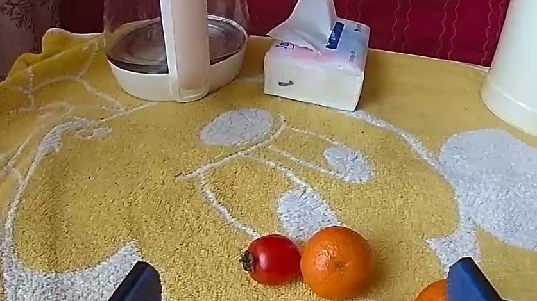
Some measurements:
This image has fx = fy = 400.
With two side-by-side cameras at this spot, which would have the smaller pixel offset between views: the tissue pack near 315,61 or the red fruit near 269,260? -> The tissue pack.
Is this statement true or false: the red fruit near 269,260 is larger than the tissue pack near 315,61 in real life? -> False.
Someone says the tissue pack near 315,61 is nearer to the camera than the red fruit near 269,260. Are they right? -> No.
